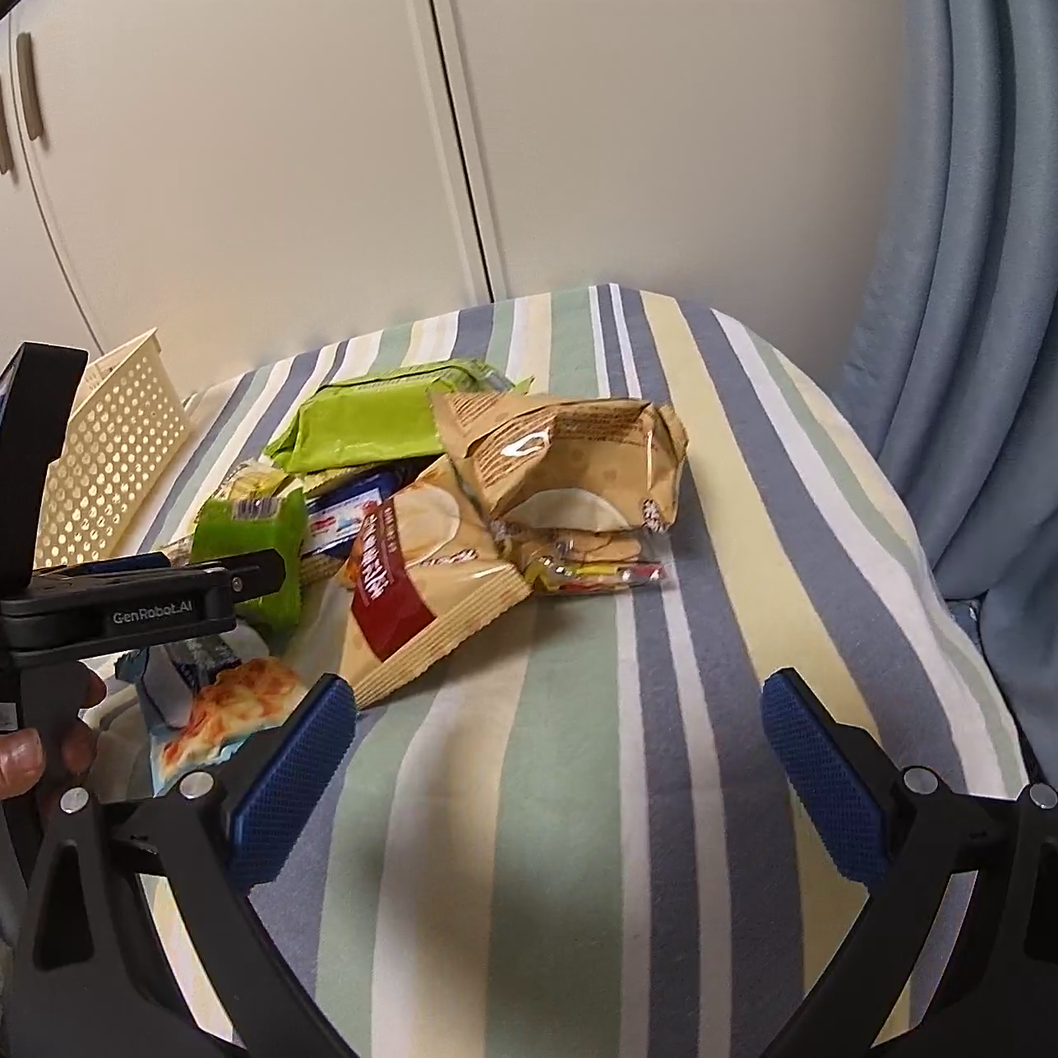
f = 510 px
Sweeping your eyes across from the right edge, would the perforated basket at (128, 425) be seen before or after the midpoint? Return JSON. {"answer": "after"}
If the image were flipped top to bottom before planning, on which side, right or left, would the perforated basket at (128, 425) appear? Return JSON. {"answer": "left"}
